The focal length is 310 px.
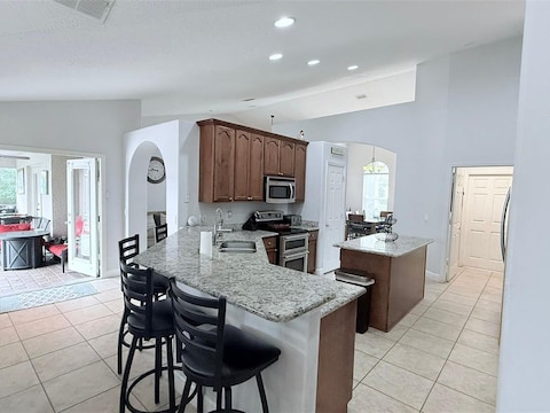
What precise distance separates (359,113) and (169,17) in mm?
4784

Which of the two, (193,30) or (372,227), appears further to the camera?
(372,227)

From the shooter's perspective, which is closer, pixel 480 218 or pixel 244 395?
pixel 244 395

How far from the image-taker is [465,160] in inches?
195

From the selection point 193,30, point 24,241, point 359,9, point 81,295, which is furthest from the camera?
point 24,241

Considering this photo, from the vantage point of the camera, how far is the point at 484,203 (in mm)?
6301

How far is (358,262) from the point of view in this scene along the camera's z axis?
3656 mm

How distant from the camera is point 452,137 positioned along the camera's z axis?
509 cm

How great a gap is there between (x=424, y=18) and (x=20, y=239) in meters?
6.88

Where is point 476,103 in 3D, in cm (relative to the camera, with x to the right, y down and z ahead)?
(308, -158, 486)

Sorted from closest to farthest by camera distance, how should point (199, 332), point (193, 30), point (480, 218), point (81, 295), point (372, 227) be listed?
point (199, 332)
point (193, 30)
point (81, 295)
point (480, 218)
point (372, 227)

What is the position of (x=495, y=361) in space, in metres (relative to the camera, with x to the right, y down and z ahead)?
(1.96, 1.39, 2.83)

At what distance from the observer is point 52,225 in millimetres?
6561

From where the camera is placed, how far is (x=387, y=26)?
3332 mm

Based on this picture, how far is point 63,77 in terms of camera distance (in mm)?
2921

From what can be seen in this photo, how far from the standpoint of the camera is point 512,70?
4.56 meters

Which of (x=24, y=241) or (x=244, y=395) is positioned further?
(x=24, y=241)

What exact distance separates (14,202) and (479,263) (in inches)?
506

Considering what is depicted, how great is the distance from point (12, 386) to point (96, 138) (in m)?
3.43

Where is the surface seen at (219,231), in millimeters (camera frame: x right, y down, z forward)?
(-742, 326, 4046)

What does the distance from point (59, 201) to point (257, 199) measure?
485 centimetres

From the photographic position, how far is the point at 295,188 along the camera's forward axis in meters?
5.48

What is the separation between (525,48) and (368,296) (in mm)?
2892
